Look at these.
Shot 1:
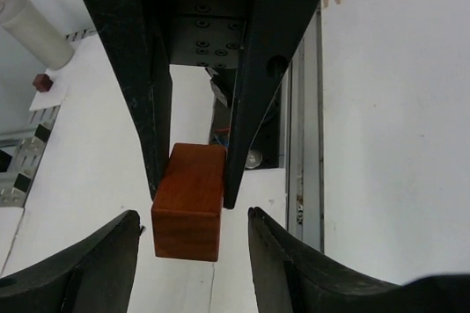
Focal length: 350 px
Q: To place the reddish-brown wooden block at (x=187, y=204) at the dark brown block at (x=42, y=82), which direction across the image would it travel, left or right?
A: left
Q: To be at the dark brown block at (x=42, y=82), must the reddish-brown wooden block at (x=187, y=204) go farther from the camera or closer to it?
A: farther
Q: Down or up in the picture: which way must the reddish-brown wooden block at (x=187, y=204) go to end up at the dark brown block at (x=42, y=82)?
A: up
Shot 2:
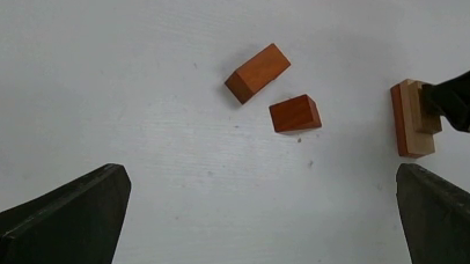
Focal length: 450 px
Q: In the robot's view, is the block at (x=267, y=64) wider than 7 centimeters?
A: no
